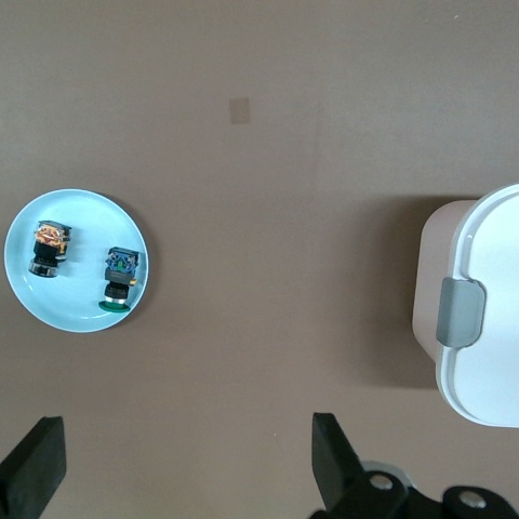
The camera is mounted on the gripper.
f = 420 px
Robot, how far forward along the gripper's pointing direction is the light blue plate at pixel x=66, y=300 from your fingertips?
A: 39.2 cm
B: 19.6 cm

A: 39.2 cm

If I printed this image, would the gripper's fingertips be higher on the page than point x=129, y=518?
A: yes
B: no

A: yes

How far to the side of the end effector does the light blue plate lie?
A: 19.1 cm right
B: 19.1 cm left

B: 19.1 cm left

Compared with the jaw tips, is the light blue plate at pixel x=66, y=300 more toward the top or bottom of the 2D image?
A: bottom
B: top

B: top

